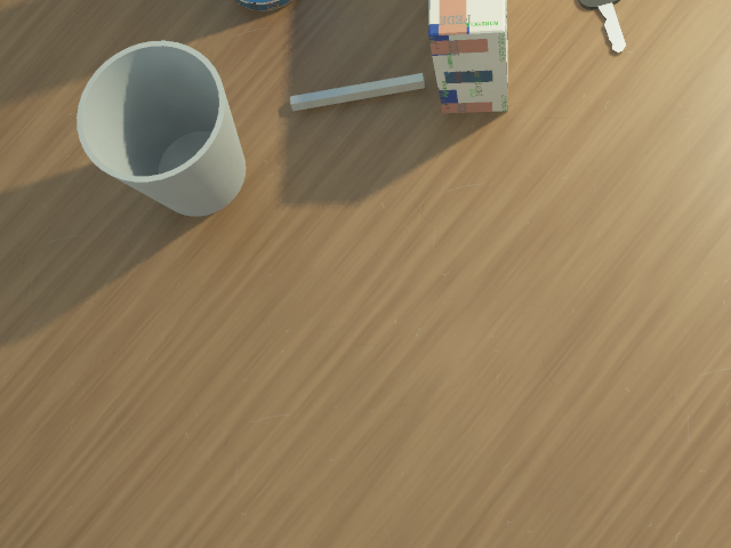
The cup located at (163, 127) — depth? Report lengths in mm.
594 millimetres

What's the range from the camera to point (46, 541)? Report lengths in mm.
556 millimetres

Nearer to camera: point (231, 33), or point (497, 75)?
point (497, 75)

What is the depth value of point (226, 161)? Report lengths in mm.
549 millimetres

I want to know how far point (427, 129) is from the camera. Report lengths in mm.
590 millimetres

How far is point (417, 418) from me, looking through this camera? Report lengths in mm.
544 millimetres

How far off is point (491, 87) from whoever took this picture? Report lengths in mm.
558 millimetres

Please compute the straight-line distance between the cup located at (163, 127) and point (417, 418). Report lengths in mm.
221 millimetres

